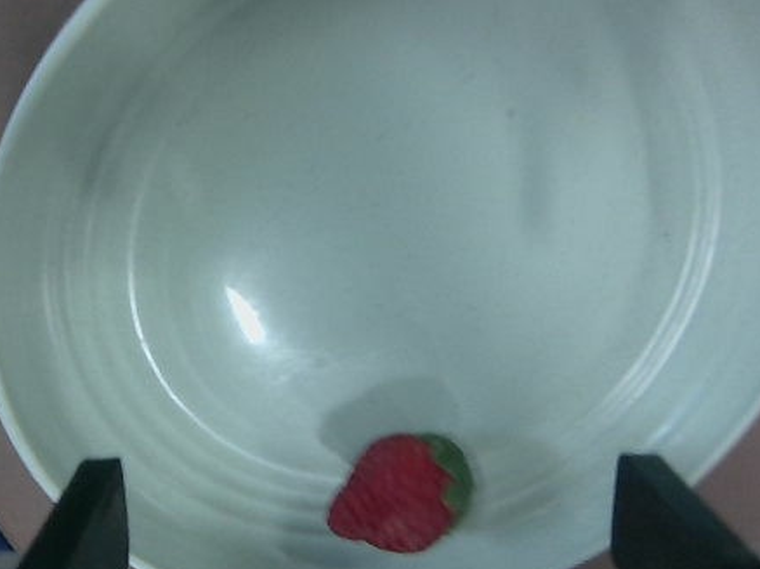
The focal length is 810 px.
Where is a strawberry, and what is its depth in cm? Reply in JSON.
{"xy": [406, 491], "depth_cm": 21.7}
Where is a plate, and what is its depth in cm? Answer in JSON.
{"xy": [457, 146], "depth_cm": 18.6}
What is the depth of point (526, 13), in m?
0.173
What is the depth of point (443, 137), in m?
0.185
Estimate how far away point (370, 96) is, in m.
0.178
